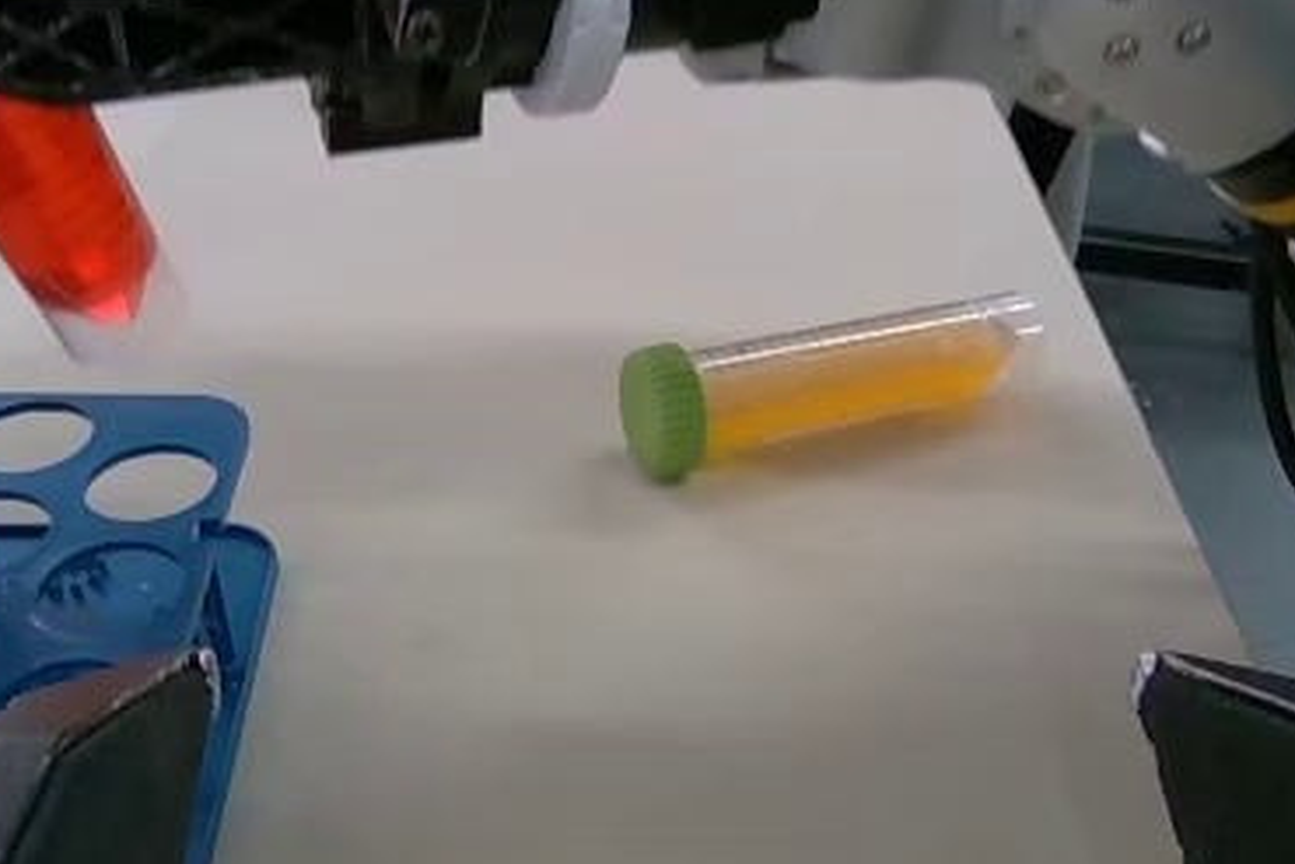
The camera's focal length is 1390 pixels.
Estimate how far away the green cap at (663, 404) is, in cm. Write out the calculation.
True size: about 3.6 cm
Edges: (663, 344), (663, 480)
Size in the image = 480 - 344 = 136 px
Depth = focal length * true size / size in the image = 1390 * 3.6 / 136 = 36.8 cm
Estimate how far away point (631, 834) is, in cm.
28.0
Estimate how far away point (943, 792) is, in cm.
28.6
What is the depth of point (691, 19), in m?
0.224
